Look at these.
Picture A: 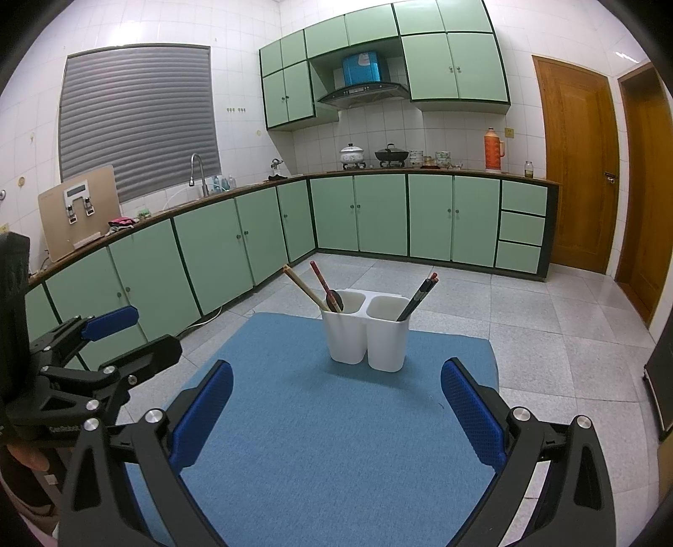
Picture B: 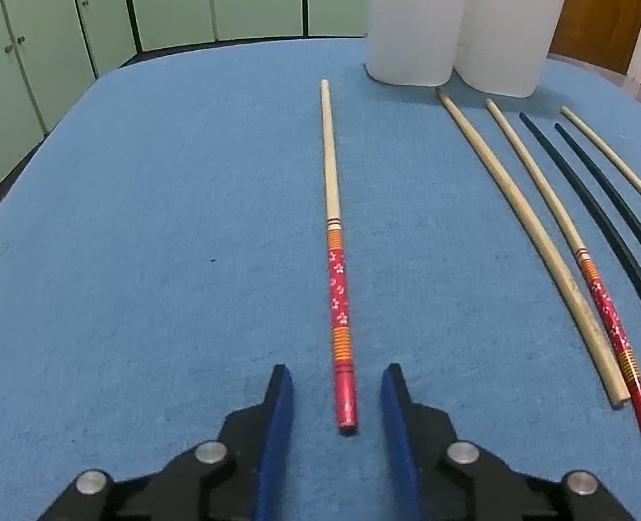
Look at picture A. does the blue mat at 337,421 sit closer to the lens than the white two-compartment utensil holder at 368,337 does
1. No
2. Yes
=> 2.
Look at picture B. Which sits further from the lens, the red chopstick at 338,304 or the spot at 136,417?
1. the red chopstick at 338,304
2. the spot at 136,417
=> 1.
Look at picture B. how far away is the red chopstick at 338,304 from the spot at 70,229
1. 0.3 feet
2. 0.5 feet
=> 2.
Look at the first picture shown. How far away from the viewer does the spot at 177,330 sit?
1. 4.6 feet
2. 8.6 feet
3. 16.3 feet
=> 1.
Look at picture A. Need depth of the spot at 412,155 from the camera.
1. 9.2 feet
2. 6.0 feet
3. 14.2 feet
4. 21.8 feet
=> 2.
